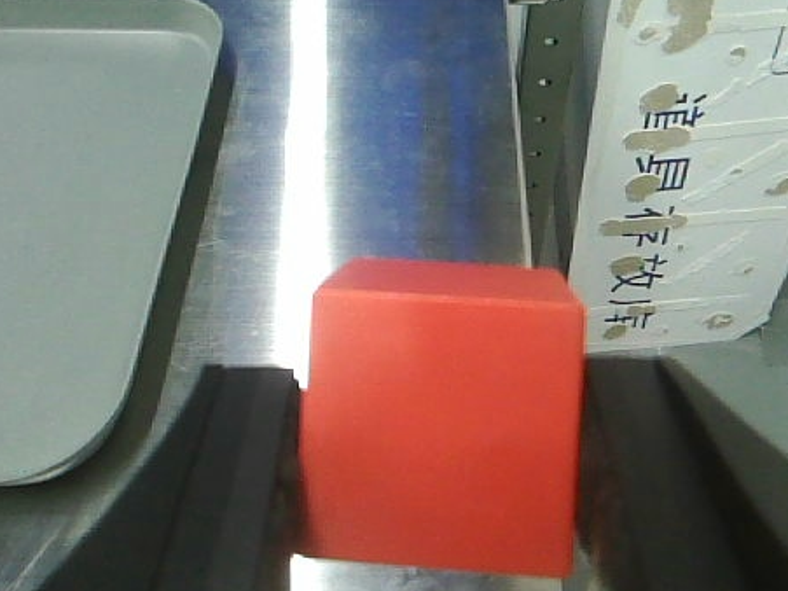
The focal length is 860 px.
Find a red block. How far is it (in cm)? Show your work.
Pixel: (442, 399)
Edge pixels: (303, 407), (577, 424)
Size in pixels = sqrt((577 - 303)**2 + (424 - 407)**2) = 275 px
Real size ~ 3.3 cm
Depth = focal length * real size / size in pixels = 860 * 3.3 / 275 = 10.3 cm
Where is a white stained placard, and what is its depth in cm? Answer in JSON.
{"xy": [753, 32], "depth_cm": 85.8}
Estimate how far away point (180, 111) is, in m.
0.39
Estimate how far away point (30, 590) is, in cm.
26.2
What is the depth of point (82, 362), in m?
0.31
